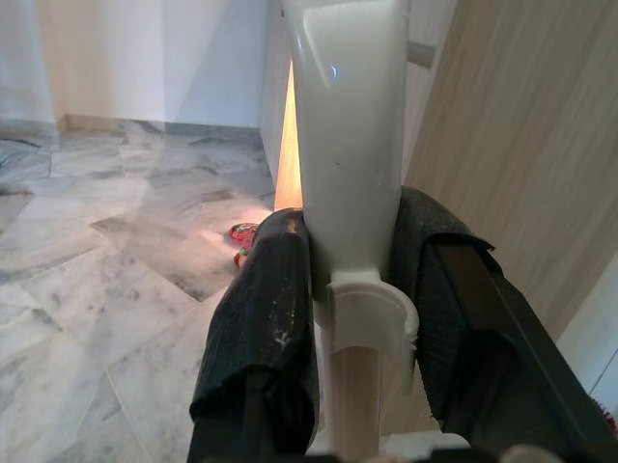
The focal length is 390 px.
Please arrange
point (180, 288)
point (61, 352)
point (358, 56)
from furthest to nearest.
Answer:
point (180, 288) → point (61, 352) → point (358, 56)

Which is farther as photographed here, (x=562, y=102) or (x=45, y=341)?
(x=45, y=341)

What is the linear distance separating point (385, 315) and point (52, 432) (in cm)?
104.0

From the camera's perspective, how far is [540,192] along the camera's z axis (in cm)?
63.4

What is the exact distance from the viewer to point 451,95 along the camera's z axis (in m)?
0.515

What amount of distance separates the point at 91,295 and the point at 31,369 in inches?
10.84

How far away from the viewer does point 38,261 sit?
4.171 ft

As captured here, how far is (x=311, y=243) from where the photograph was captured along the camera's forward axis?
7.9 centimetres

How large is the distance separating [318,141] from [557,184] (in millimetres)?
691

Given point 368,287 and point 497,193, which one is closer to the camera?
point 368,287

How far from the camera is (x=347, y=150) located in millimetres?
70

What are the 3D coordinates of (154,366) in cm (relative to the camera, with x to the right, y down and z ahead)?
(-40.4, 35.8, 100.7)

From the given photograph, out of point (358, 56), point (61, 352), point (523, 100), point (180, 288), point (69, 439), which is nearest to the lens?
point (358, 56)

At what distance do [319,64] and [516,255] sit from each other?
0.746 meters

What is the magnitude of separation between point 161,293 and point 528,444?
127.5 centimetres

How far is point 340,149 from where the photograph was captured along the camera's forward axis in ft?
0.229

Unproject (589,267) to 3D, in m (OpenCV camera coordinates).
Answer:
(0.555, 0.080, 0.778)

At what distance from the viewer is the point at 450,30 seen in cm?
47.8

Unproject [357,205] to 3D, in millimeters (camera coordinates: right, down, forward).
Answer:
(9, -4, 73)

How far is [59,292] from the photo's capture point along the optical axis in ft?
3.850

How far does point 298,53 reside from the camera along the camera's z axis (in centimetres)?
6.8

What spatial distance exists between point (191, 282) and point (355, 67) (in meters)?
1.311

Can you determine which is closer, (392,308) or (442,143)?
(392,308)
